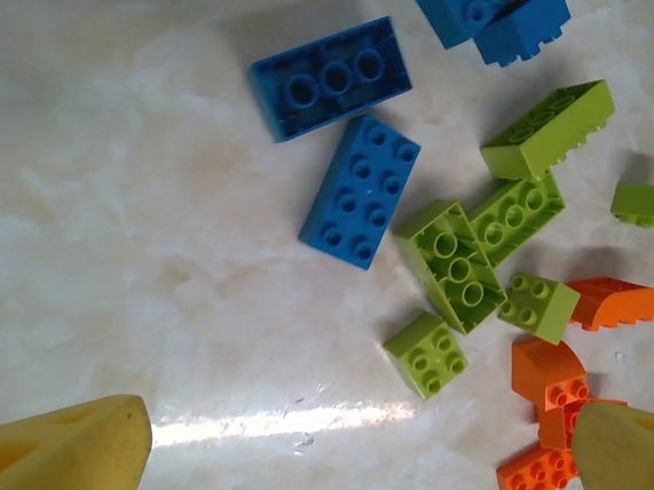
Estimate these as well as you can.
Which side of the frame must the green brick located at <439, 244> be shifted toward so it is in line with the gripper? left
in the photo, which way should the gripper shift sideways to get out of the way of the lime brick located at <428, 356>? left
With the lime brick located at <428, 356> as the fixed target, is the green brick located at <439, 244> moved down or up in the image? down
